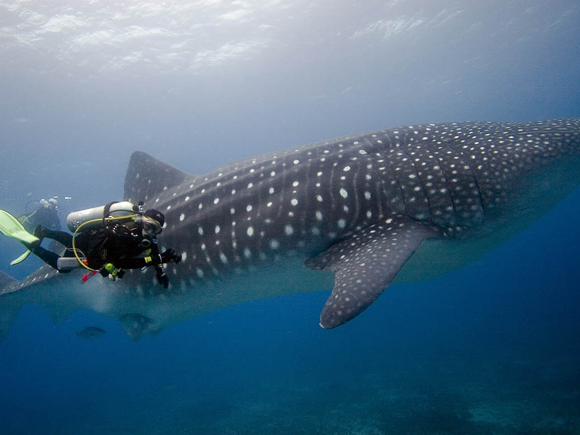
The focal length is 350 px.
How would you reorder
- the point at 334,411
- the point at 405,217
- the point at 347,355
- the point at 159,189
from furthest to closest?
the point at 347,355 > the point at 334,411 > the point at 159,189 > the point at 405,217

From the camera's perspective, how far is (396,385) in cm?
1605

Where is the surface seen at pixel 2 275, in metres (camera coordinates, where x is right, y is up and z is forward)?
(-6.37, -1.29, 7.20)

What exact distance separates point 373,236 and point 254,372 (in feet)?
75.9

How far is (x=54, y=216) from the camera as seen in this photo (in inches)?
541

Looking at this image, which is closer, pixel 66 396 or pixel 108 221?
pixel 108 221

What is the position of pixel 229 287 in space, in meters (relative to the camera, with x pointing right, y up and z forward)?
(-1.01, -1.16, 5.74)

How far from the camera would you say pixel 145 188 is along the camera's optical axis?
22.3ft

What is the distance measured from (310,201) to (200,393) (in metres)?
19.9

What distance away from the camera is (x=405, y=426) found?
1072 cm

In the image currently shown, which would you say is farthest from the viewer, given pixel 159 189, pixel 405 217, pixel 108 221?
pixel 159 189

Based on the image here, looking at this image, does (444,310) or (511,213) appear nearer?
(511,213)

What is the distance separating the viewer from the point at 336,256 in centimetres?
481

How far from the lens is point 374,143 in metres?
5.93

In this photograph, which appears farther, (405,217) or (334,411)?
(334,411)

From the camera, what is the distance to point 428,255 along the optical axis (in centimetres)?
536

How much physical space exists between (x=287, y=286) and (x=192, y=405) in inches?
627

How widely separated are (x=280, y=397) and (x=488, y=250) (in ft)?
46.6

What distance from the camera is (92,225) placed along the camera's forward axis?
3.84 m

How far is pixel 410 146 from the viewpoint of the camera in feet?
19.1

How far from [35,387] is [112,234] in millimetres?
45092

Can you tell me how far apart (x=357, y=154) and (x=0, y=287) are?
7.80 m

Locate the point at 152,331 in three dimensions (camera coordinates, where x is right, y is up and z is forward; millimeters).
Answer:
(-2757, -2277, 6798)
